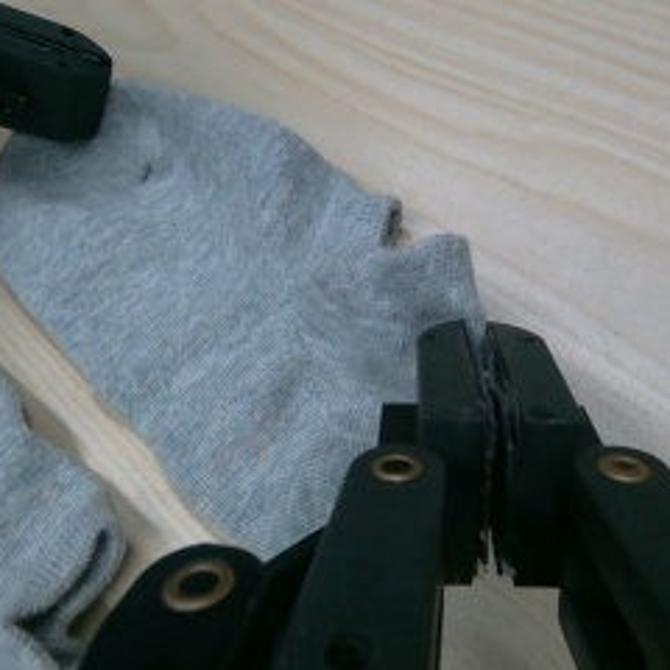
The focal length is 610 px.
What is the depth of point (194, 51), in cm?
20.1
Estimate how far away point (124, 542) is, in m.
0.124
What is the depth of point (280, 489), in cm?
10.2
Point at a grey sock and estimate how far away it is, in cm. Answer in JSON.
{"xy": [199, 261], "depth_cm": 15.0}
